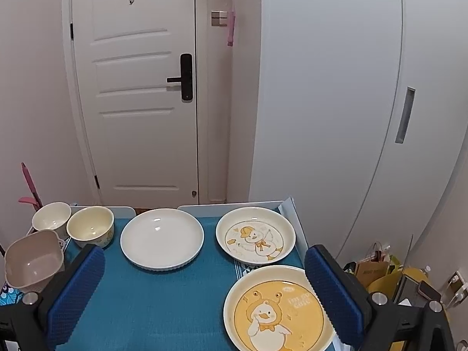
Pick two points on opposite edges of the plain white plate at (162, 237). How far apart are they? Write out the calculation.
Physical span: about 18.1 cm
Edge pixels: (120, 239), (204, 239)
Span in the image = 204 - 120 = 84 px
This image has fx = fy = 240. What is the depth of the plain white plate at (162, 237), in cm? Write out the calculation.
Distance from the camera = focal length * physical span / span in the image = 240 * 18.1 / 84 = 51.7 cm
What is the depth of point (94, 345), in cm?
29.0
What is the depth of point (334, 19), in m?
0.443
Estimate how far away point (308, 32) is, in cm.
47.5
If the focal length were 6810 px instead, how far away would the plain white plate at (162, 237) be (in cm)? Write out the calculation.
Distance from the camera = focal length * physical span / span in the image = 6810 * 18.1 / 84 = 1467.4 cm
